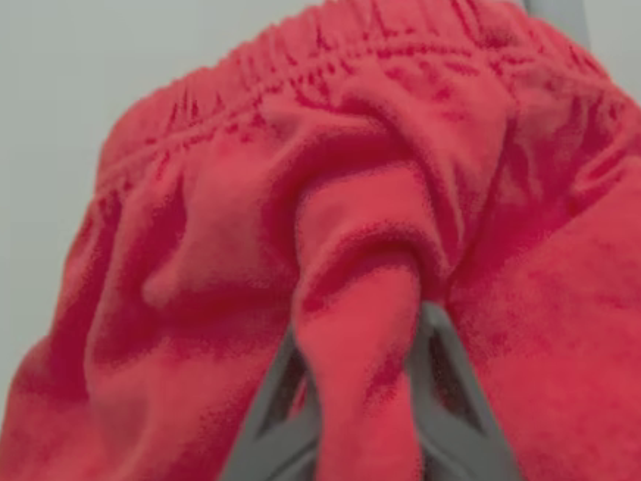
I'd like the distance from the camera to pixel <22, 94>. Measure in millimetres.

452 millimeters

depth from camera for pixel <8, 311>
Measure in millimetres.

448 millimeters

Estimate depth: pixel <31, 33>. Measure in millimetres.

452 millimeters

